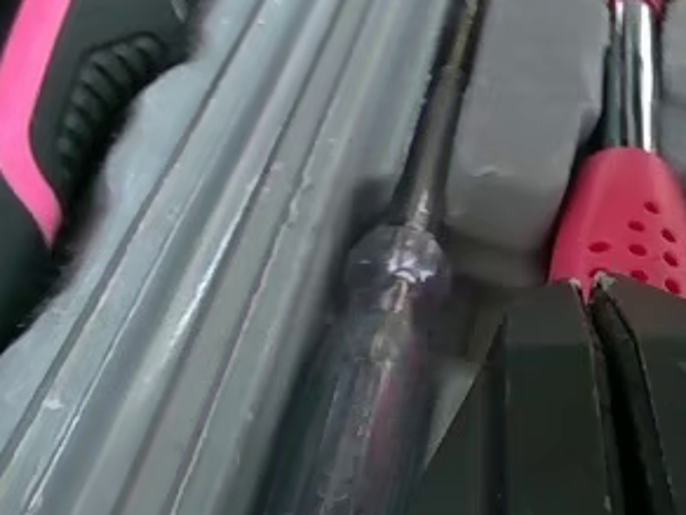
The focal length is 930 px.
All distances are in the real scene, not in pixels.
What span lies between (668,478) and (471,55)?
0.302 feet

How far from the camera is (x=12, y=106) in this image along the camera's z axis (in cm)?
10.4

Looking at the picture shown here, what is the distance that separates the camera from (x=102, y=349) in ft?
0.309

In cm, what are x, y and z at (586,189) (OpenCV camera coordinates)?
(3.3, -0.9, 12.2)

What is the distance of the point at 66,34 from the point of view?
0.363 feet

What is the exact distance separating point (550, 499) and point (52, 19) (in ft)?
0.263

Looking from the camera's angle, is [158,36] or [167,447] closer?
[167,447]

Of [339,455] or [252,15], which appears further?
[252,15]

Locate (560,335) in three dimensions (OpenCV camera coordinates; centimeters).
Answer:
(1.9, 0.7, 7.9)

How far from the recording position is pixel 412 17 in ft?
0.470

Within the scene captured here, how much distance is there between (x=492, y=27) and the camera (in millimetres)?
142

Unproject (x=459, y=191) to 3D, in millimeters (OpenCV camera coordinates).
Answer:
(16, -9, 124)

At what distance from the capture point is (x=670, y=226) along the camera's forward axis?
0.383 ft

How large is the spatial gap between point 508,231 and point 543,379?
2.09 inches

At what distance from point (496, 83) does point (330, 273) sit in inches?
1.69

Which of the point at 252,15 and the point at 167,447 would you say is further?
the point at 252,15

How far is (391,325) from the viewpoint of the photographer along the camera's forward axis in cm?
10.7

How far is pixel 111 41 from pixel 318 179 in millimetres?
29

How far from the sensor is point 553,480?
0.204 ft

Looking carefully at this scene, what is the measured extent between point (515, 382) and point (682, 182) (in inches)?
2.99

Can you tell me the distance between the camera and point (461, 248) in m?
0.122
